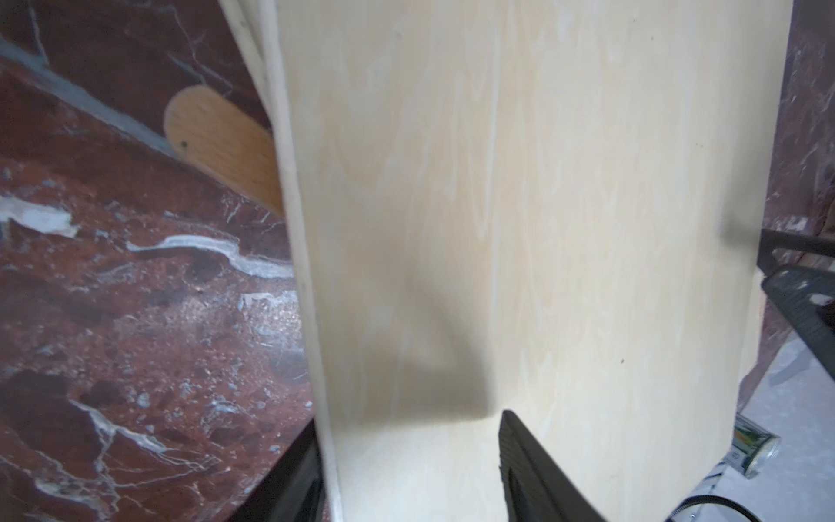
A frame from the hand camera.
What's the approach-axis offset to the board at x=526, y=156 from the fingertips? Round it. That'd be 0.03 meters.
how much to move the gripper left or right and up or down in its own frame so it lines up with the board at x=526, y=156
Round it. You'd move 0.03 meters right and 0.07 meters up.
